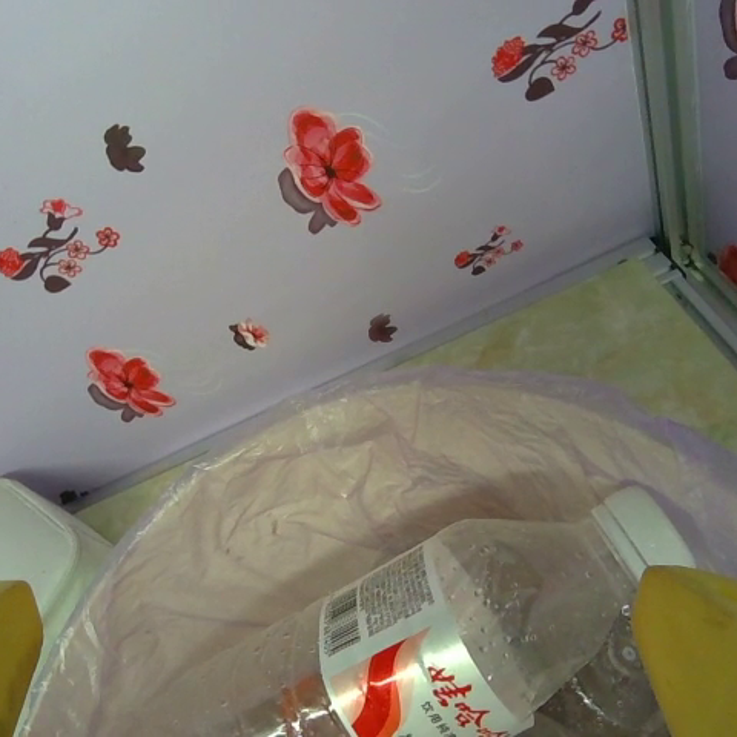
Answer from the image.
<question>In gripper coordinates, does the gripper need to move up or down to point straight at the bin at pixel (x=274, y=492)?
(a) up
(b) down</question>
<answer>b</answer>
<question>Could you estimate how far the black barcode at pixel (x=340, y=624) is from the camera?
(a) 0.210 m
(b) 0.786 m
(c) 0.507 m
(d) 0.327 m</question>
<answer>a</answer>
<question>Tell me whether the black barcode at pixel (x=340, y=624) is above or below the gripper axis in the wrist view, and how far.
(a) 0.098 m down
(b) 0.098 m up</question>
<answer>a</answer>
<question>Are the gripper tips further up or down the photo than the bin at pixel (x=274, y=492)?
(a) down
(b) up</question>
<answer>a</answer>
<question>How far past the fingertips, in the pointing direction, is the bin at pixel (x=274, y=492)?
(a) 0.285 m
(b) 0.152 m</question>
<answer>b</answer>
